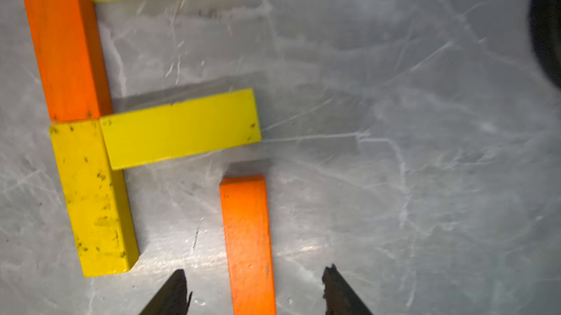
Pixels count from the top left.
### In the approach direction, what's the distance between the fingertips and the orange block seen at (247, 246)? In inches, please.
1.7 inches.

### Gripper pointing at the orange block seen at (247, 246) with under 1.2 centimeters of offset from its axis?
No.

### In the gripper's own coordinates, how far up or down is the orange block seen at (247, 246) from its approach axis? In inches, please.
Down 1.0 inches.

